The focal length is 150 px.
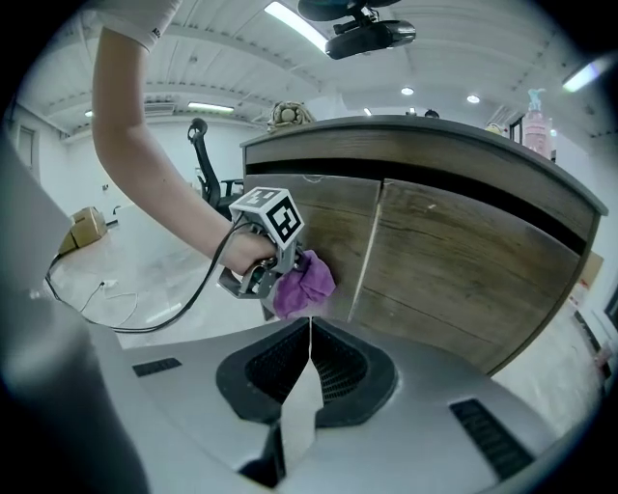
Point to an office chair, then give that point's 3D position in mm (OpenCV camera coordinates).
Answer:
(205, 165), at (-757, -579, 844)

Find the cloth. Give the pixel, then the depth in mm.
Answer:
[301,285], 294 mm

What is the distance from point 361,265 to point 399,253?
7.2 centimetres

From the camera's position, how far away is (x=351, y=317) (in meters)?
0.316

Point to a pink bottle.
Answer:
(533, 121)

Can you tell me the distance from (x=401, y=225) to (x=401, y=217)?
0.038 feet

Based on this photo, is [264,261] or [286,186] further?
[286,186]

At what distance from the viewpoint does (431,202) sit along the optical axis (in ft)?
0.523

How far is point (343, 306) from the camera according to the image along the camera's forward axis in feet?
1.044

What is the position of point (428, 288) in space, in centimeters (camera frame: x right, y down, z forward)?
(19.1, 7.1, 19.1)

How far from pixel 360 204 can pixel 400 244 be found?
9.0 centimetres

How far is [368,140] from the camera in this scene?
17.7cm

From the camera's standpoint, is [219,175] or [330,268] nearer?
[330,268]

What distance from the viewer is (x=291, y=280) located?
0.298m

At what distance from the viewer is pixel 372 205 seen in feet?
0.696

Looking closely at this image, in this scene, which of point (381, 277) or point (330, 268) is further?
point (330, 268)

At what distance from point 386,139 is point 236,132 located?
5580 millimetres

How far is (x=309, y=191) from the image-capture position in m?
0.274

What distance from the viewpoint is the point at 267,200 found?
0.189 meters

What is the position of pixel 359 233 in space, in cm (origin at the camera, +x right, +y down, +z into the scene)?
(8.5, -2.1, 24.0)
